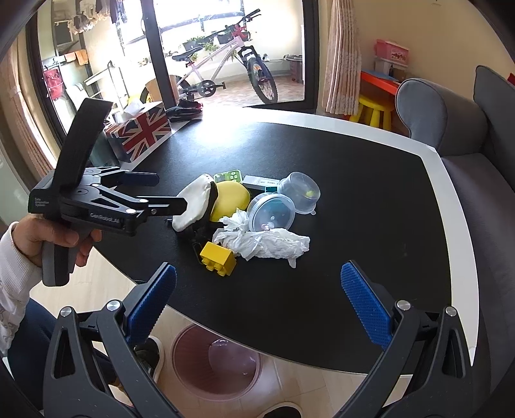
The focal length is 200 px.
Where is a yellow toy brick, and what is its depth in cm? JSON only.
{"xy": [219, 258], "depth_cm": 20.1}
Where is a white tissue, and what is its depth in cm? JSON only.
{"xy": [277, 243], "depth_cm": 20.2}
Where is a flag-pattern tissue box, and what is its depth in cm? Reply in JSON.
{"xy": [133, 137], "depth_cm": 40.0}
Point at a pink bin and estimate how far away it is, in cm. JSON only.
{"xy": [217, 369], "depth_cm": 44.8}
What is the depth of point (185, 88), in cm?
134.2
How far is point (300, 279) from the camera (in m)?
0.209
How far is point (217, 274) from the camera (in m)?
0.221
